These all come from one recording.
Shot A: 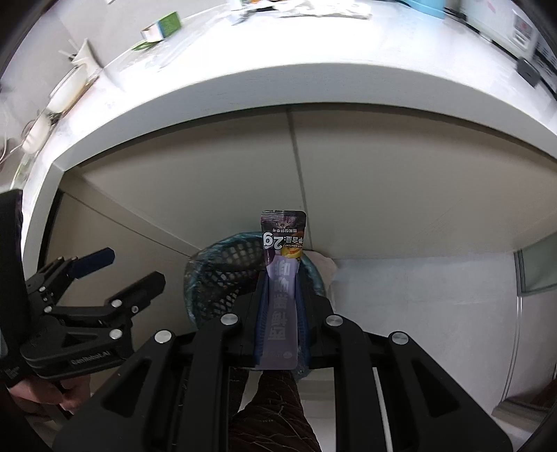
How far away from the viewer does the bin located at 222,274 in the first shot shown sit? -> I'd say 45 cm.
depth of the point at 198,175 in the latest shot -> Close to 29 cm.
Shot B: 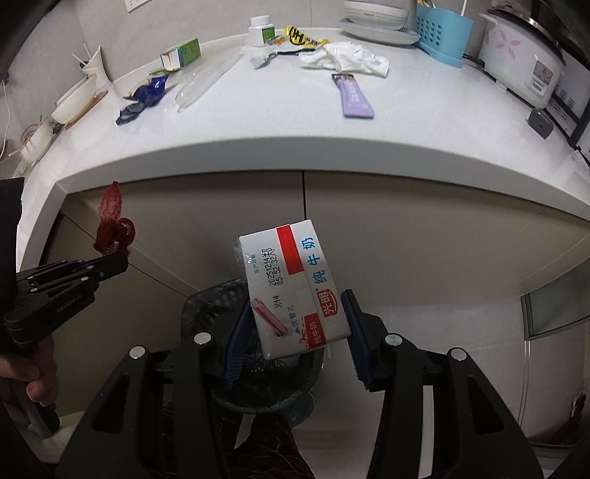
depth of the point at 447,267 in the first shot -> It's roughly 76 cm from the lens.
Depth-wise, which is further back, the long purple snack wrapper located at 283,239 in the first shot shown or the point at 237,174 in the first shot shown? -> The point at 237,174 in the first shot shown, by depth.
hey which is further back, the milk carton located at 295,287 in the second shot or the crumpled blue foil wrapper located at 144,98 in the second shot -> I think the crumpled blue foil wrapper.
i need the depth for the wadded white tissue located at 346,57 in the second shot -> It's roughly 20 cm from the lens.
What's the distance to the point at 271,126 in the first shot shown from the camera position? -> About 20 cm from the camera.
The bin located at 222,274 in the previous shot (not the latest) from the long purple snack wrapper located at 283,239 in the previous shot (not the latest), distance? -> Approximately 36 cm.
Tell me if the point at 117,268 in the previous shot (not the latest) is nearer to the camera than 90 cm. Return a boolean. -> true
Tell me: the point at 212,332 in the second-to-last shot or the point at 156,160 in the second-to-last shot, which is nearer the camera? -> The point at 212,332 in the second-to-last shot is closer.
